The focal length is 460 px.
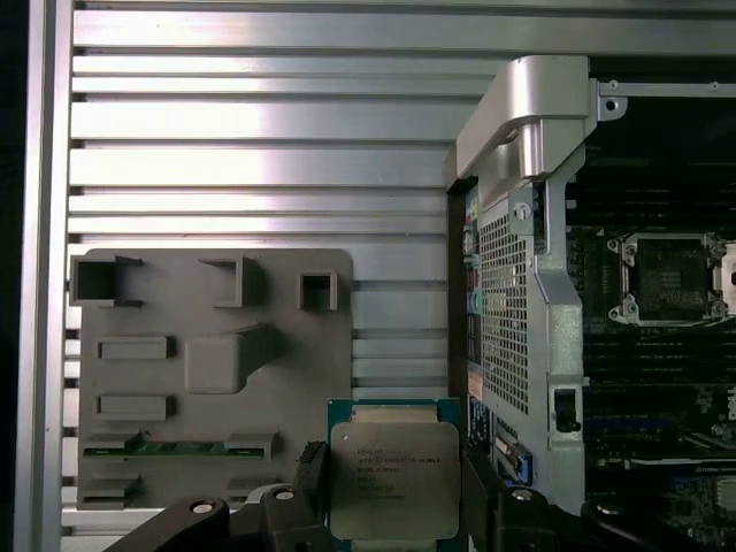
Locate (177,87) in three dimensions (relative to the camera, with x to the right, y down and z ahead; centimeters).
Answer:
(-15.9, -16.4, 38.2)

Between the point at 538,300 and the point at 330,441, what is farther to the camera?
the point at 538,300

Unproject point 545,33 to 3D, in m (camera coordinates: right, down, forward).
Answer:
(0.154, -0.213, 0.387)

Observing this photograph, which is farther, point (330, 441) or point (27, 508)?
point (27, 508)

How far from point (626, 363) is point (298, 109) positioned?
33.9 centimetres

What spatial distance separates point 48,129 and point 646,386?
0.535m

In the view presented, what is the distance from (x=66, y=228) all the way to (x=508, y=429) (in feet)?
1.231

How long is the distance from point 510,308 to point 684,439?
0.179 m

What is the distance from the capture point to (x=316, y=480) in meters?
0.125

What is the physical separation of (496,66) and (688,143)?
161 mm

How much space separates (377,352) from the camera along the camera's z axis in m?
0.377

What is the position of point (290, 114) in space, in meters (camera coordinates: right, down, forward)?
(-0.064, -0.141, 0.382)

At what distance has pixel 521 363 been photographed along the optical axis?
0.244 meters

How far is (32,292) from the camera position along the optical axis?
1.221ft

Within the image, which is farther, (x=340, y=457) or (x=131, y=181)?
(x=131, y=181)

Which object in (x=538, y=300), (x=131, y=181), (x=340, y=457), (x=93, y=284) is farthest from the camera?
(x=131, y=181)

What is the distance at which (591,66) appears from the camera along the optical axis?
1.278ft

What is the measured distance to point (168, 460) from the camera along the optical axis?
0.363 meters

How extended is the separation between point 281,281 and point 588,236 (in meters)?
0.251

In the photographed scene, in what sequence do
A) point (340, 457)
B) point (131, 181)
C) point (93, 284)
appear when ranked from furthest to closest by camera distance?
point (131, 181) → point (93, 284) → point (340, 457)

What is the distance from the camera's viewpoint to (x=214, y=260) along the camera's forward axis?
33.6 cm

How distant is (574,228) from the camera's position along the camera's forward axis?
36.5 cm

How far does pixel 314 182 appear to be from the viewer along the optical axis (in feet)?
1.249
